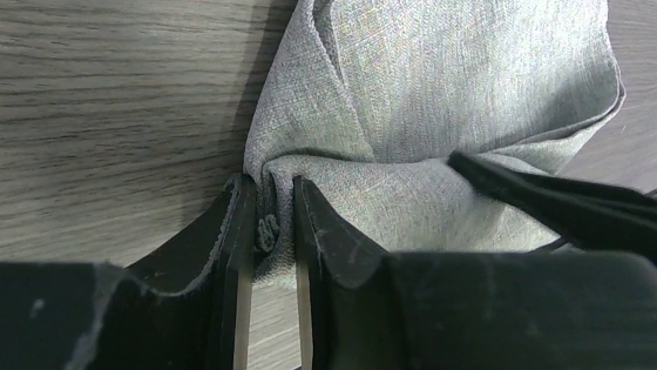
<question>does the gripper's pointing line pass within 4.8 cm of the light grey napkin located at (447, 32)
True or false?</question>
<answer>false</answer>
